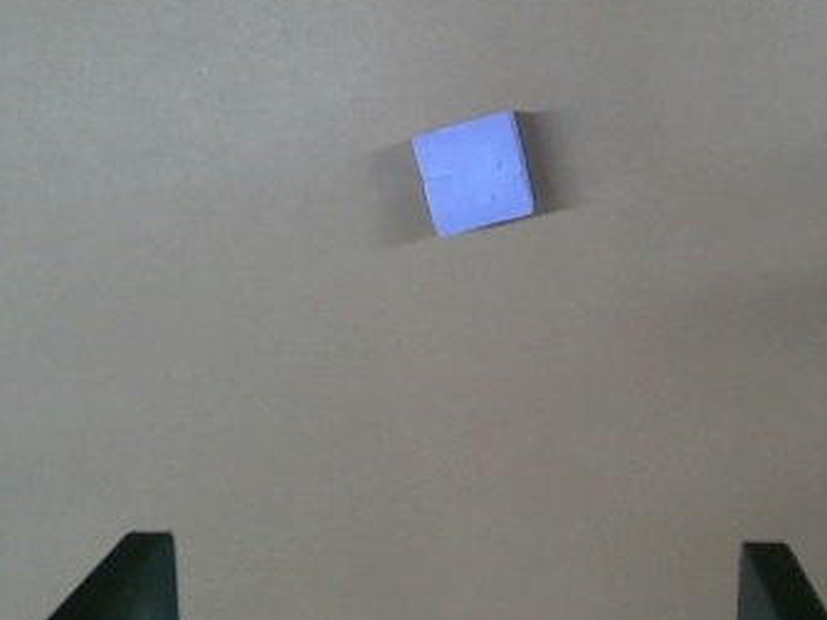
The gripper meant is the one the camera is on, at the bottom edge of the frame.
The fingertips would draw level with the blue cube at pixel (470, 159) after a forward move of 40.1cm.
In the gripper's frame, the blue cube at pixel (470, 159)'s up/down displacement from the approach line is 6.9cm up.
